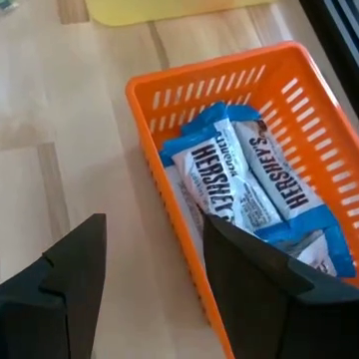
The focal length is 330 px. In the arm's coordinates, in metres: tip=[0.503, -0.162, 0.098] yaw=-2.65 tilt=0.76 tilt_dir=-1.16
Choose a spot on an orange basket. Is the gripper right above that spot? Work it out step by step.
Orange basket: at (354, 200)
Where the gripper would land: (138, 269)
Gap right in the picture ≈ 0.119 m
Gap up in the picture ≈ 0.033 m
Picture right, in the arm's axes = (cos(yaw), sin(yaw)) = (cos(-2.65), sin(-2.65)) = (-0.882, -0.472)
Picture up, in the arm's axes = (-sin(yaw), cos(yaw)) = (0.472, -0.882)
Move = gap right × picture right + gap up × picture up = 0.119 × (-0.882, -0.472) + 0.033 × (0.472, -0.882) = (-0.089, -0.085) m
New position = tip + move = (0.503, -0.162) + (-0.089, -0.085) = (0.414, -0.247) m
Length of the move = √((-0.089)² + (-0.085)²) = 0.123 m
Lined up (within 0.02 m)? 0.123 ≥ 0.02, so no
